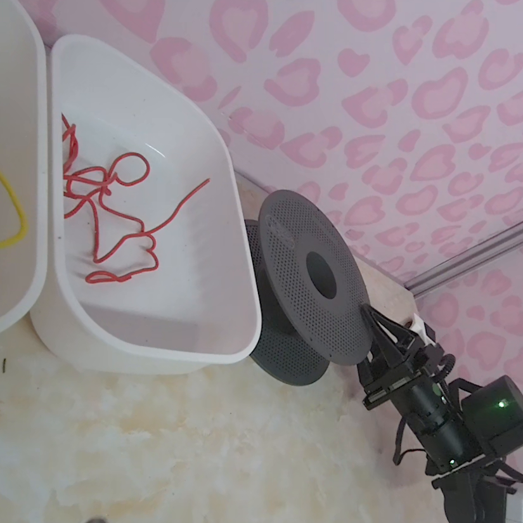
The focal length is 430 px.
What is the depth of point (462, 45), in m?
0.49
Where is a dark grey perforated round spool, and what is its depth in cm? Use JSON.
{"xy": [298, 233], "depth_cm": 47.0}
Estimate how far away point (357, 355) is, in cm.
46.9
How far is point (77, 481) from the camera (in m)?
0.26
